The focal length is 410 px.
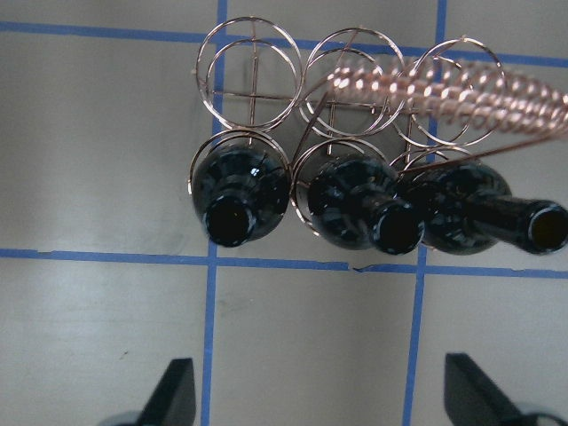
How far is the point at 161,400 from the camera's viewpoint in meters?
0.115

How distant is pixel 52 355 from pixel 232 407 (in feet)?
0.698

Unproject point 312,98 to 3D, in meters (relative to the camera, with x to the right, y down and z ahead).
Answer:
(0.025, -0.122, 0.445)

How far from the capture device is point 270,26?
1.429 ft

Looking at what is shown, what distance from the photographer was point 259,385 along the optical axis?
47.7 cm

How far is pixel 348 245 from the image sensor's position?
0.300m

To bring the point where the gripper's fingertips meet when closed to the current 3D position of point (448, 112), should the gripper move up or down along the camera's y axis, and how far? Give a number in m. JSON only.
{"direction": "up", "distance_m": 0.100}

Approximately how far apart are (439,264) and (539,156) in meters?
0.166

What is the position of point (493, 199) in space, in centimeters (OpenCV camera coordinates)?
(12.9, -0.7, 25.9)

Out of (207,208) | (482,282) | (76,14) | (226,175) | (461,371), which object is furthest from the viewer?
(482,282)

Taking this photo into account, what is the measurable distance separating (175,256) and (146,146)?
0.123m

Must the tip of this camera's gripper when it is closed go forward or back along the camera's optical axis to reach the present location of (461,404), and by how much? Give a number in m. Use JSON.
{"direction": "back", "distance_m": 0.028}

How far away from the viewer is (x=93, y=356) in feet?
1.522

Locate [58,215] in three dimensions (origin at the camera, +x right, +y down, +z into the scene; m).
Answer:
(-0.252, 0.005, 0.446)

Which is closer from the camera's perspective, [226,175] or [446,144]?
[226,175]

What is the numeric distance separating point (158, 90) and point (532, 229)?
37.5 centimetres

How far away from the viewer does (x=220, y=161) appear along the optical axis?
11.33 inches

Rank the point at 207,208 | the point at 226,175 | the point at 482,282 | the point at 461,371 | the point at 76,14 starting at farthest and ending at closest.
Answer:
1. the point at 482,282
2. the point at 76,14
3. the point at 226,175
4. the point at 207,208
5. the point at 461,371

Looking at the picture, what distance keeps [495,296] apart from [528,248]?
0.991ft

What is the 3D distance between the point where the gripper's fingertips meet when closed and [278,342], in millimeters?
327

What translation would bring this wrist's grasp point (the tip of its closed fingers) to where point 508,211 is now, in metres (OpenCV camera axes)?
(0.114, -0.059, 0.073)

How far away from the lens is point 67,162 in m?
0.441

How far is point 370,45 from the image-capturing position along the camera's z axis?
44.1 centimetres

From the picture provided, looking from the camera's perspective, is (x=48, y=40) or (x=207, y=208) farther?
(x=48, y=40)

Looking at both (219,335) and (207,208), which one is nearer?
(207,208)

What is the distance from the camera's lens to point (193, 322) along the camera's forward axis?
0.465 metres

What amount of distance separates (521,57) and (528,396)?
1.308ft
